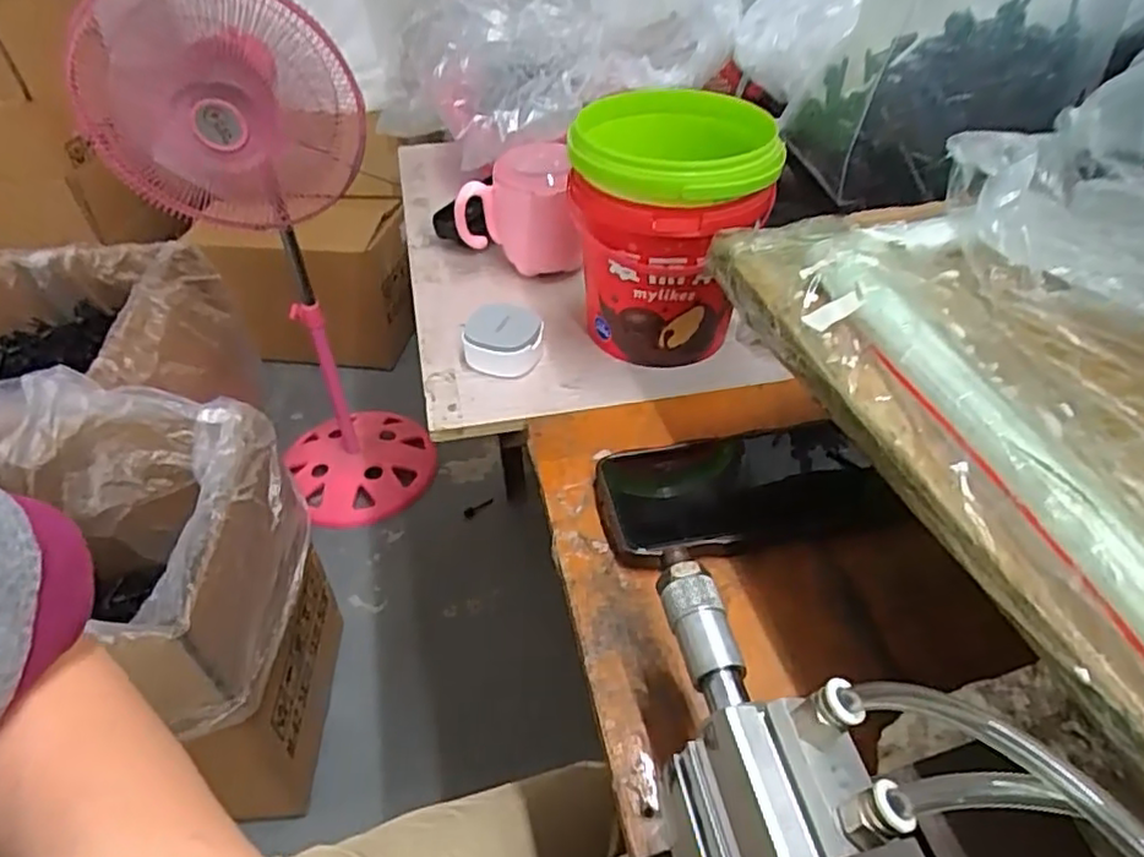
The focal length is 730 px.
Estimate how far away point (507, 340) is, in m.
0.517
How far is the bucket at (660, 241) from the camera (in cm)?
51.4
